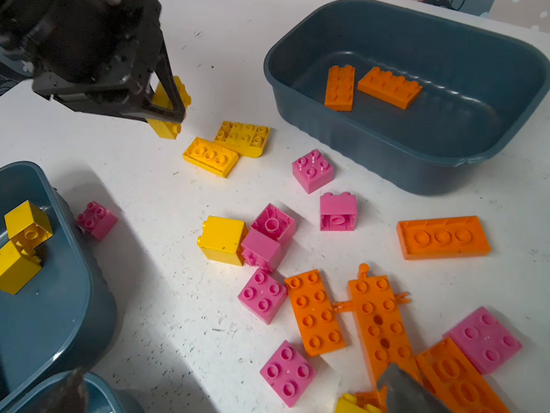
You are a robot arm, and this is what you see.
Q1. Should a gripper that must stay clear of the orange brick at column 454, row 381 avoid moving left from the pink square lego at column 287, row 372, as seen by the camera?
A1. No

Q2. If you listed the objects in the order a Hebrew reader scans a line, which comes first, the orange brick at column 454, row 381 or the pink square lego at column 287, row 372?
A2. The orange brick

